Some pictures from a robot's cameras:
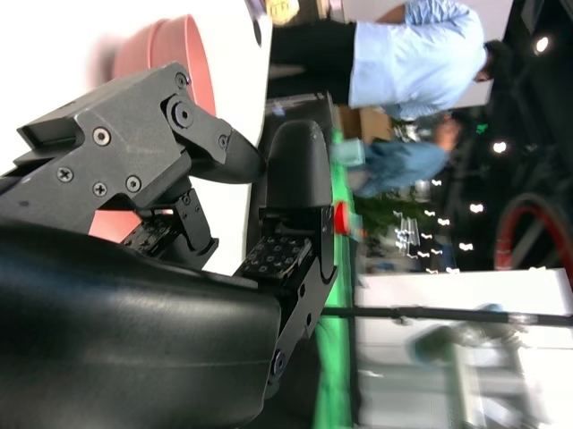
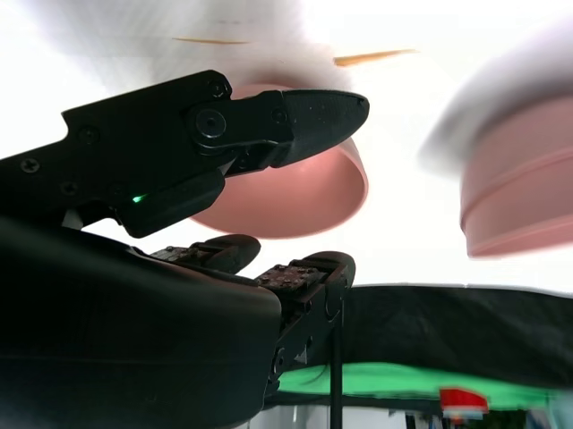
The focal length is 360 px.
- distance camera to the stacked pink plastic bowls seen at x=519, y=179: 0.21m
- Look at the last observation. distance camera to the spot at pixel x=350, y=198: 0.26m
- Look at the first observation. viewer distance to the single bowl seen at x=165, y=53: 0.28m
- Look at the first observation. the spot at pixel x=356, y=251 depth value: 1.69m
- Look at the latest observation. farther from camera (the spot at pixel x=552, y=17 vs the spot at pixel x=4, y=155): the spot at pixel x=4, y=155
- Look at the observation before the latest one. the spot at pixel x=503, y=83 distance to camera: 4.33m
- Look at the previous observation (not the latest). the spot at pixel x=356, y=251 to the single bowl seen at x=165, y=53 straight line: 1.50m
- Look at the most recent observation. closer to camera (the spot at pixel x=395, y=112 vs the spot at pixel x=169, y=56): the spot at pixel x=169, y=56
